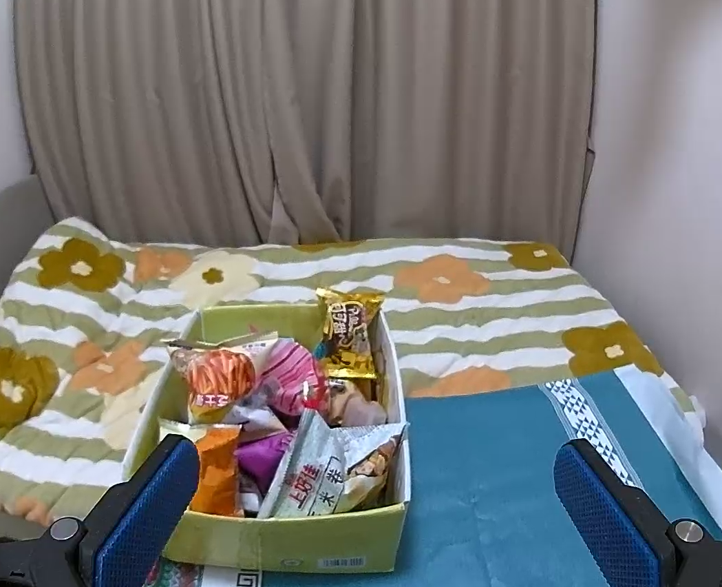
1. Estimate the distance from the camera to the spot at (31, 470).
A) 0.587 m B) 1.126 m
A
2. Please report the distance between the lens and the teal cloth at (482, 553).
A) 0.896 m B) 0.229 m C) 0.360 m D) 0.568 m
C
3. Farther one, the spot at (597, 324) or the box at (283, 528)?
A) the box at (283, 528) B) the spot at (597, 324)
B
